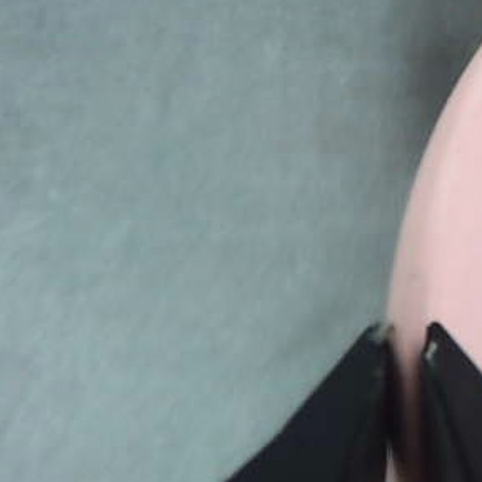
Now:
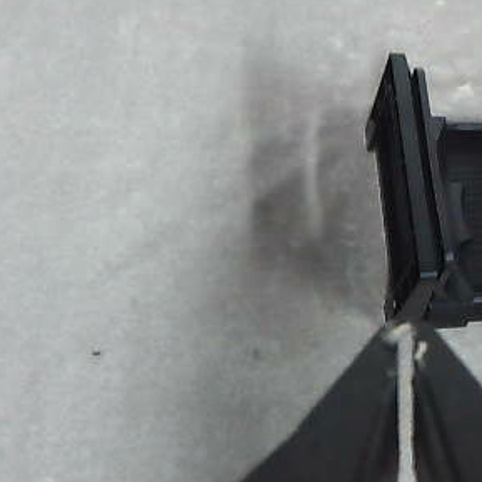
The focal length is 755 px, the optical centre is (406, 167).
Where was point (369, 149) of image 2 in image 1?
out of view
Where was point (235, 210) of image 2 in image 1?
hidden
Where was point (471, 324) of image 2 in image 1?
out of view
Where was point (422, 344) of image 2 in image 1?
on the gripper
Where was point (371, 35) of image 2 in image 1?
out of view
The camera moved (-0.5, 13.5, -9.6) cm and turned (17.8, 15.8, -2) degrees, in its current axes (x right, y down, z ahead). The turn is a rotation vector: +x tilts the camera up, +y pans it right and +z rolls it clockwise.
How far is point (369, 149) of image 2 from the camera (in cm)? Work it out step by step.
Same point in image 1: out of view, so can't triangulate
Depth by eye ≈ 43.9 cm
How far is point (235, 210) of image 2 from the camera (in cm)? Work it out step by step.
Same point in image 1: hidden, so can't triangulate
Depth by eye ≈ 40.7 cm
